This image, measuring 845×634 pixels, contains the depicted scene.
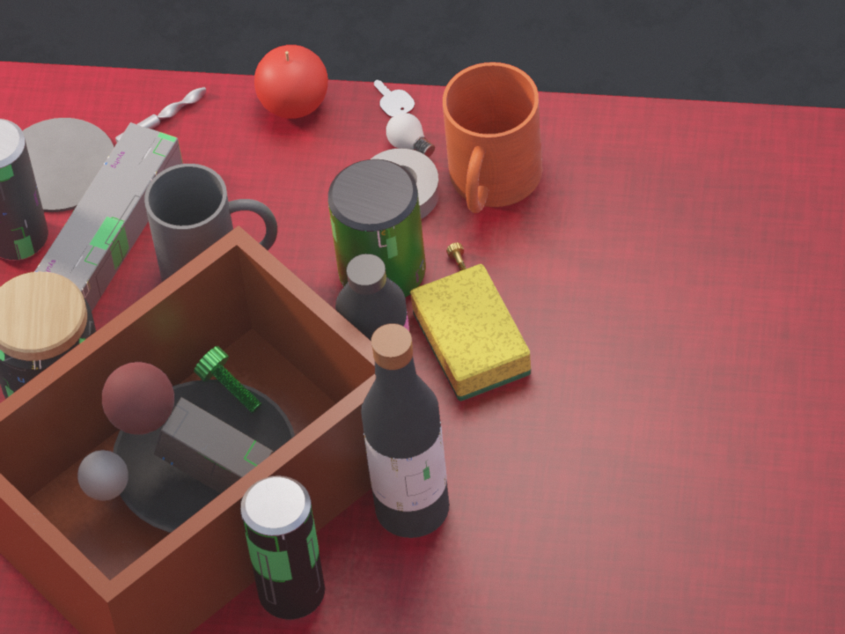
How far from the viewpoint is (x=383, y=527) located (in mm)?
2706

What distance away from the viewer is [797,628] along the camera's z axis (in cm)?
262.8

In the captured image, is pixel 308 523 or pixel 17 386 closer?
pixel 308 523

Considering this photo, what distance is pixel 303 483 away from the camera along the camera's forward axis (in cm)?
264.4

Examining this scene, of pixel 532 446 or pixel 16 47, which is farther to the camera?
pixel 16 47

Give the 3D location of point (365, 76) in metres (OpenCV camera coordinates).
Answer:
(-0.069, -0.292, 4.111)

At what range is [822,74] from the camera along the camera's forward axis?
406.6 centimetres

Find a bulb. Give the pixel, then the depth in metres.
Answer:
(408, 134), 2.905 metres

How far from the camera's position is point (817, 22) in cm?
411.4

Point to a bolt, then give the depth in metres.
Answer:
[456, 254], 2.846 metres

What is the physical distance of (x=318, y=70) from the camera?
2923 millimetres

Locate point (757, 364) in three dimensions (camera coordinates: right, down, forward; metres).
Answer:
(0.274, 0.039, 2.774)

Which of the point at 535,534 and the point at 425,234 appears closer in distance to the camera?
the point at 535,534

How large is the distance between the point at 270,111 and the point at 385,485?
43.7 cm

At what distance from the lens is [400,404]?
2.566 m

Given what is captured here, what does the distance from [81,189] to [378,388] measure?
1.543 ft

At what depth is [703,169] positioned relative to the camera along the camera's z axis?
289.4 cm

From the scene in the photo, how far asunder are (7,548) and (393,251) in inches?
15.58

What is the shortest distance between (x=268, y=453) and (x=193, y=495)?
98 millimetres
